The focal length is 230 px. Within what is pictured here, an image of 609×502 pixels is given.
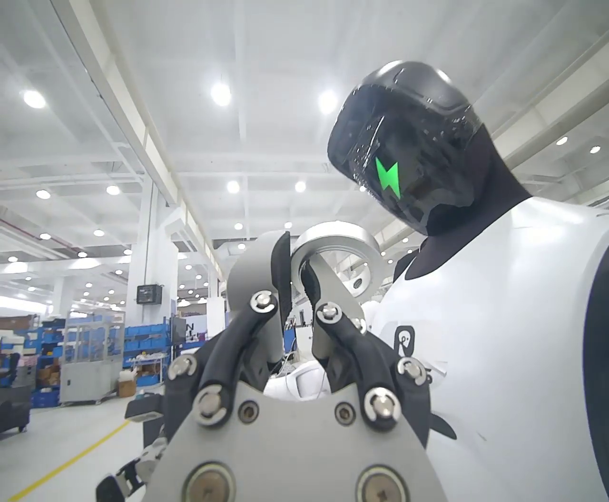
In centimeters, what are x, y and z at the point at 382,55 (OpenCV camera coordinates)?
(150.9, -346.6, 378.9)

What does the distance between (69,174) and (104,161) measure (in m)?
0.88

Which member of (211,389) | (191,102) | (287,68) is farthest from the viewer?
(191,102)

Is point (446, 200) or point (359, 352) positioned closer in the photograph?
point (359, 352)

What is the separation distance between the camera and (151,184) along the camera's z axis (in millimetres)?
5330

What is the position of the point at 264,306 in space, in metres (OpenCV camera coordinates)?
(-0.012, 0.020, 0.088)

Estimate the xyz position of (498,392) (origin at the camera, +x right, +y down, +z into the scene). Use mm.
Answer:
(141, 96, 146)

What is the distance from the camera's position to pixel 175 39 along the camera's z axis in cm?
333.8

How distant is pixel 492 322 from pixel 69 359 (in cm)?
687.0

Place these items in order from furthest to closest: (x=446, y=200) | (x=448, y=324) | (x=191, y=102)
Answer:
1. (x=191, y=102)
2. (x=446, y=200)
3. (x=448, y=324)

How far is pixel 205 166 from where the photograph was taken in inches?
219.61

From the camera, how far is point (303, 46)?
3650 millimetres

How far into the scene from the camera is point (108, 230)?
20.696 ft

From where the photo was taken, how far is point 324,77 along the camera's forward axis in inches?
161.00

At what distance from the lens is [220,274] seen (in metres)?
8.65

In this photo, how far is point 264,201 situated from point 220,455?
7.13 metres

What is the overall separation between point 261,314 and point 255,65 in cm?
505.9

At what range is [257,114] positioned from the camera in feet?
15.11

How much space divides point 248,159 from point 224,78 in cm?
171.0

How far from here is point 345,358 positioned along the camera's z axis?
0.08 meters

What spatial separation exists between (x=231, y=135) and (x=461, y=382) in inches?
224.54

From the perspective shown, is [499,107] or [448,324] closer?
[448,324]

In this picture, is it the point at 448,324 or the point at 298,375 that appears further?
the point at 298,375
